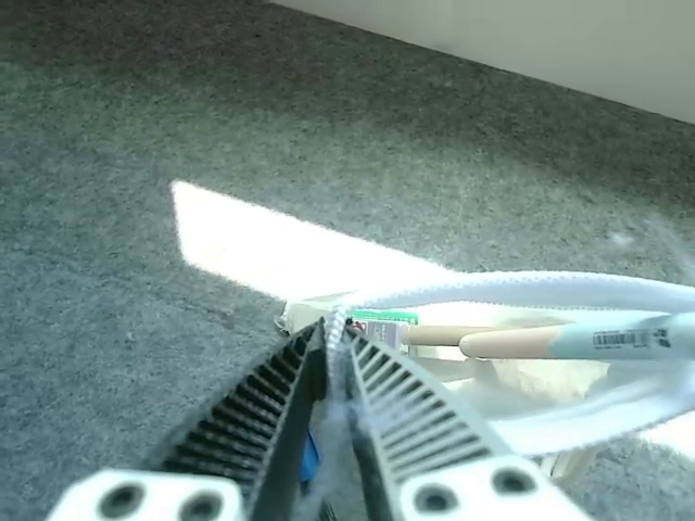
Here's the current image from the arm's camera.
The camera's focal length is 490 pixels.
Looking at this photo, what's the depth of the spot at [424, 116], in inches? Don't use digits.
Sixteen inches
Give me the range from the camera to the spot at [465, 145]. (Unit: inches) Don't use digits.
Fifteen inches
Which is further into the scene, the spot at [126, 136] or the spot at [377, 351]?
The spot at [126, 136]
